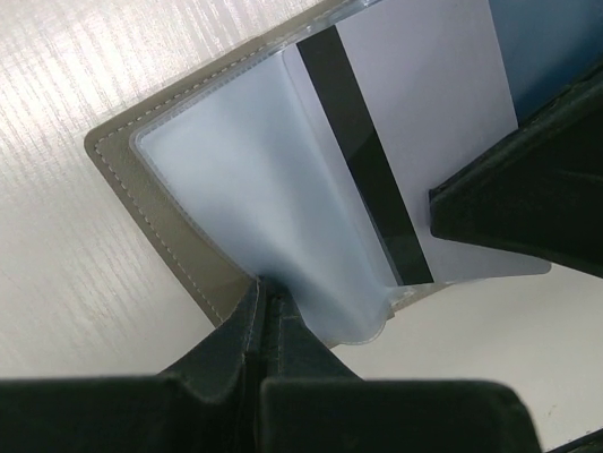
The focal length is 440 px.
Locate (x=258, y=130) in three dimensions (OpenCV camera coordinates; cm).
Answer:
(-1.3, -2.8, 13.1)

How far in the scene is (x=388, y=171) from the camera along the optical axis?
0.453 ft

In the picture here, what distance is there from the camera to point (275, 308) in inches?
4.71

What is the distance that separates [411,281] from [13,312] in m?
0.14

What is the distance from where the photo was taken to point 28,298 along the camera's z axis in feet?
0.46

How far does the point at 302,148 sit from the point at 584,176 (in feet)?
0.24

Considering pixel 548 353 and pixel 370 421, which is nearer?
pixel 370 421

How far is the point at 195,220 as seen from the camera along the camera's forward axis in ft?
0.46

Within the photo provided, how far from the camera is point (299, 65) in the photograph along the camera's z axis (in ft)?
0.42

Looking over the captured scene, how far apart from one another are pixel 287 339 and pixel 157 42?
8.8 centimetres

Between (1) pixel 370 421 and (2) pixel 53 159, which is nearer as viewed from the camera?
(1) pixel 370 421

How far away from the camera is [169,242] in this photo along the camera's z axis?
0.14m

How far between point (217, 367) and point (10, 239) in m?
0.10

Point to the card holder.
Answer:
[145,210]

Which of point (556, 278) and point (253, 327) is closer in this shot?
point (253, 327)

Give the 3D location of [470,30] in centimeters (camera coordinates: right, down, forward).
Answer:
(4.4, -5.1, 11.7)

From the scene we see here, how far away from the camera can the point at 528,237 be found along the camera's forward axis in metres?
0.12

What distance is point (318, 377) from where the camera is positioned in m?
0.08

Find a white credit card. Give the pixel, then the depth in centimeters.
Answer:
(428, 92), 12.4 centimeters
